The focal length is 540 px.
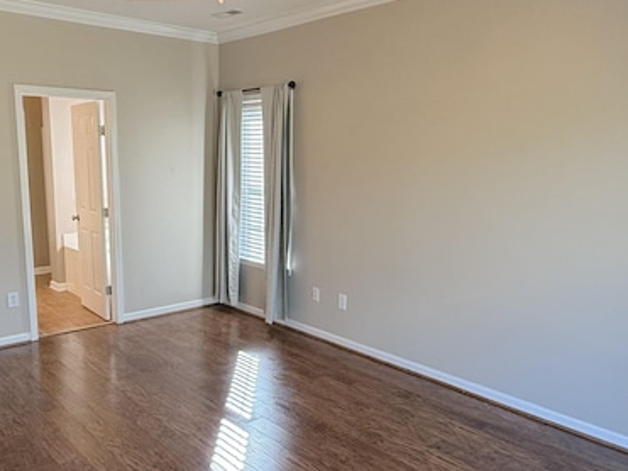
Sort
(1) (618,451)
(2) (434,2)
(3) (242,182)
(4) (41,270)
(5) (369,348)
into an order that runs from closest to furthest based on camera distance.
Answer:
(1) (618,451), (2) (434,2), (5) (369,348), (3) (242,182), (4) (41,270)

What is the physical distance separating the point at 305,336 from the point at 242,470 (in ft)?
7.24

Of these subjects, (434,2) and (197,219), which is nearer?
(434,2)

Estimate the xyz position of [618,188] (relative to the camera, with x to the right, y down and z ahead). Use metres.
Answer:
(1.67, -0.26, 3.11)

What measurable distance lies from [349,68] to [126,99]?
217cm

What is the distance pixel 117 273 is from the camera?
5167 mm

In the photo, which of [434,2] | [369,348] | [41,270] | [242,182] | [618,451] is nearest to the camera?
[618,451]

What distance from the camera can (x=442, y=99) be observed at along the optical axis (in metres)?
3.84

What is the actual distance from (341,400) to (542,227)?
173 centimetres

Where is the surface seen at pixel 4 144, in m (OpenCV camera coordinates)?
(-2.59, -0.75, 4.33)

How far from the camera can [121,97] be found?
4997 mm

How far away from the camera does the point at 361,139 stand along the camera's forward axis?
4.40 meters

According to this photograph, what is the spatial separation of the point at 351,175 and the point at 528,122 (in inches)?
59.0

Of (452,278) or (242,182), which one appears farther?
(242,182)

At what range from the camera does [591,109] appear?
317 cm

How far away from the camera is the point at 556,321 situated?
343 centimetres

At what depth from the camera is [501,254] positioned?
363cm

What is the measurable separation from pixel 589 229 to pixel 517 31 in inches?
50.4

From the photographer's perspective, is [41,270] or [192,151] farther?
[41,270]

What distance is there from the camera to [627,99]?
120 inches

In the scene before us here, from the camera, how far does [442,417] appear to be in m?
3.55

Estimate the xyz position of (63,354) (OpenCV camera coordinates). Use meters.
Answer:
(-2.12, 1.01, 4.42)

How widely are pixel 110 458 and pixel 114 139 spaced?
305 cm
